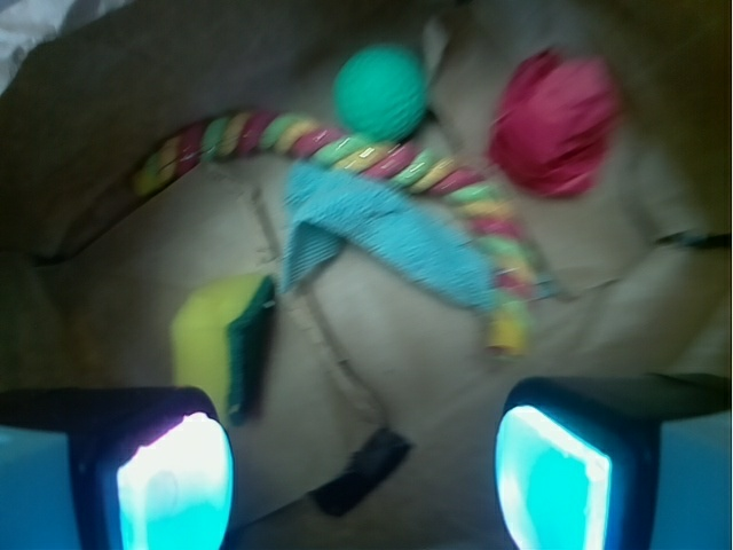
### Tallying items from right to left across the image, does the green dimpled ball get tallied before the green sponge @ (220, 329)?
yes

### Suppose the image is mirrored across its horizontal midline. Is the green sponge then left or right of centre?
left

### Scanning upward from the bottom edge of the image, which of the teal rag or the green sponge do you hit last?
the teal rag

